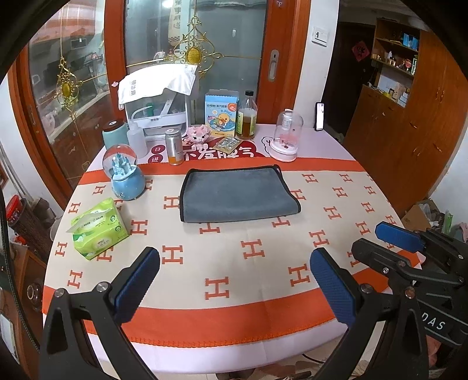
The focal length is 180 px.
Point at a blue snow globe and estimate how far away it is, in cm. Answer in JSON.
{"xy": [126, 175], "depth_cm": 40.4}
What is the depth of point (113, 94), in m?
0.57
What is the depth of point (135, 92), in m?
0.48
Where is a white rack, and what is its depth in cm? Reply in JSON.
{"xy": [159, 102], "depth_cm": 56.3}
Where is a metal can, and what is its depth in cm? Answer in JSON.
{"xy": [175, 146], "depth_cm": 51.6}
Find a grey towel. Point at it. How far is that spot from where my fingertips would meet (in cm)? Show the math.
Where the fingertips would meet: at (232, 245), depth ≈ 13.1 cm
Grey towel: at (237, 194), depth ≈ 47.4 cm
Ahead = object depth - fingertip depth = 47.4 - 13.1 = 34.3 cm
Right of the fingertips ≈ 1.2 cm
Down from the fingertips ≈ -4.4 cm
Distance = √(ahead² + right² + down²) = √(34.3² + 1.2² + (-4.4)²) = 34.6 cm
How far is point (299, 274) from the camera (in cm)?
34.2
